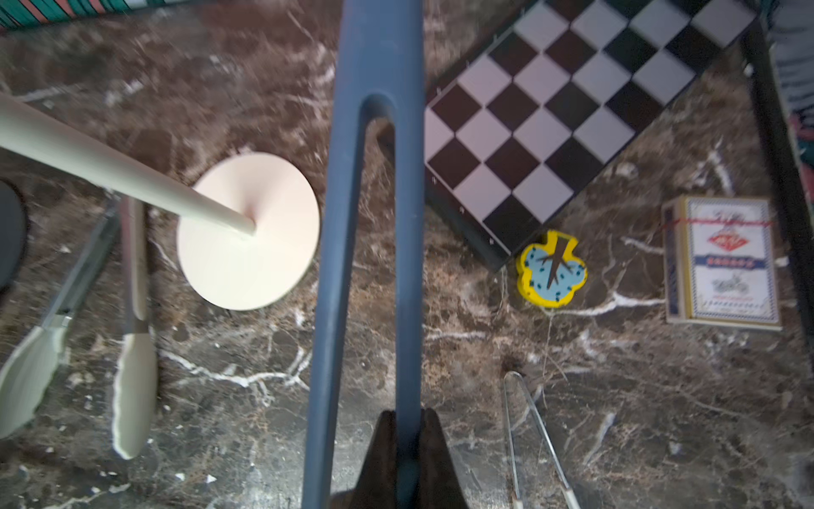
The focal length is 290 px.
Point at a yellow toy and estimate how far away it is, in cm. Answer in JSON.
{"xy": [552, 272], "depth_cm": 22.1}
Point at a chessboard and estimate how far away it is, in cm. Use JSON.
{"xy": [555, 90], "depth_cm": 22.8}
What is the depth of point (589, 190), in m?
0.242
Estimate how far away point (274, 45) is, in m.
0.299
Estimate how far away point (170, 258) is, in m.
0.275
